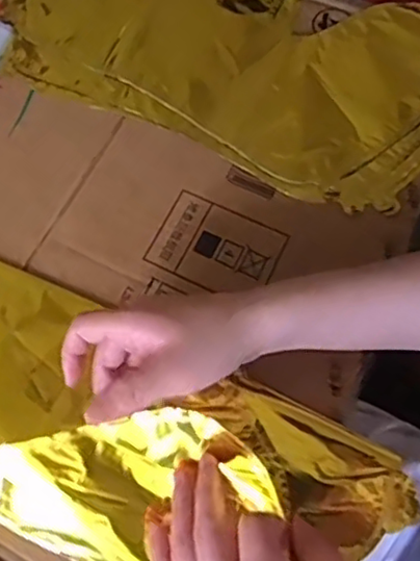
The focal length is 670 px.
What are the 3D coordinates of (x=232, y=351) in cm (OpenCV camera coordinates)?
(1.2, 3.8, 37.7)

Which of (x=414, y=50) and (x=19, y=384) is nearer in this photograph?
(x=19, y=384)

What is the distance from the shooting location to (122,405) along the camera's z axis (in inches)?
14.35

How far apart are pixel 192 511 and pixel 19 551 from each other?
130mm

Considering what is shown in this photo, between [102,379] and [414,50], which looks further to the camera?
[414,50]

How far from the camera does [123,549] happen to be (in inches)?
16.35

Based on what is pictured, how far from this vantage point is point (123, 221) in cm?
50.8

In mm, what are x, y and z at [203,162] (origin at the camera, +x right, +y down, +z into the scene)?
(-5, -94, 525)

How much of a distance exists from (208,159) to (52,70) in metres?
0.17

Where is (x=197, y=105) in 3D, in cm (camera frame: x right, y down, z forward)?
(-1.1, -14.4, 53.8)

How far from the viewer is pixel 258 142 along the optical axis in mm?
526

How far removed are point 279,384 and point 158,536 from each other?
128 millimetres

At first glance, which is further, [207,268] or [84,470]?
[207,268]

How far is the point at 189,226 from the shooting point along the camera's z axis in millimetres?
508

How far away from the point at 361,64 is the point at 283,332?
0.28 meters

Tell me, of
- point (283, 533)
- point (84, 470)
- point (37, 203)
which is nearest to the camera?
point (283, 533)

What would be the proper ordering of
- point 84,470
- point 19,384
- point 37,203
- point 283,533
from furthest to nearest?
point 37,203 → point 19,384 → point 84,470 → point 283,533

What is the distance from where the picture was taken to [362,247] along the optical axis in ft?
1.66

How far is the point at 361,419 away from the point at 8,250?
1.103ft

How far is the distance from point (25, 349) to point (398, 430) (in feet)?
1.15

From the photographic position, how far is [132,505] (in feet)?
1.35

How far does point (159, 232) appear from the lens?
1.660ft

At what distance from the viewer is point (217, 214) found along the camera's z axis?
512mm
